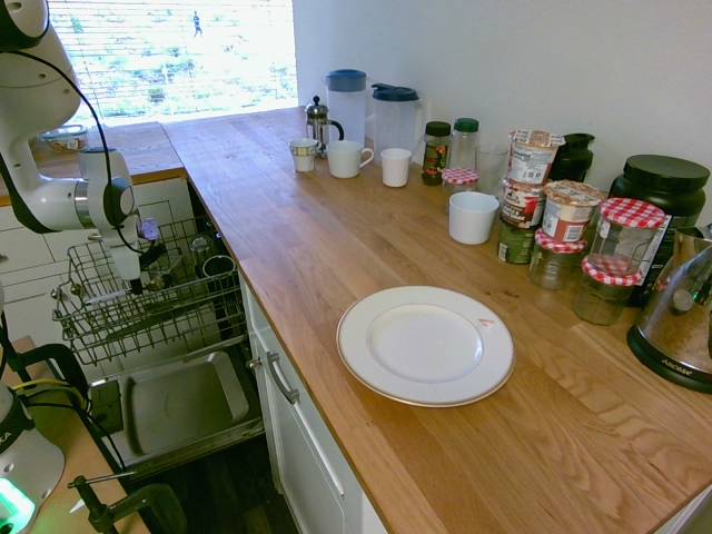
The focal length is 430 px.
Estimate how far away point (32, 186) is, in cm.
73.6
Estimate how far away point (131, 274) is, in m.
0.892
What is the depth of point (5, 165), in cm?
68.4
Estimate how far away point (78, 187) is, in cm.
76.3
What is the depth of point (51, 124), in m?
0.632
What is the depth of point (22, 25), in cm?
45.4
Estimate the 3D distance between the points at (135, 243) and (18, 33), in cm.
48.4
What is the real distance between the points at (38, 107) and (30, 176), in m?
0.174
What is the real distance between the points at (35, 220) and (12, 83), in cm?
27.1
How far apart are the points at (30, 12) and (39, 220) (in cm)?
41.6
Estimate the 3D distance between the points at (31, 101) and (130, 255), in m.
0.349
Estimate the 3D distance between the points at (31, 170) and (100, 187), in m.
0.103
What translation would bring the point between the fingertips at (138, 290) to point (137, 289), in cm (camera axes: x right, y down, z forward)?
0.3, -0.3, -1.1
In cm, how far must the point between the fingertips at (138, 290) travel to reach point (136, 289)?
1.3
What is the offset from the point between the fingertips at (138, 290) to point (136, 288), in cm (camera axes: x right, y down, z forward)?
0.2, -0.6, -1.5
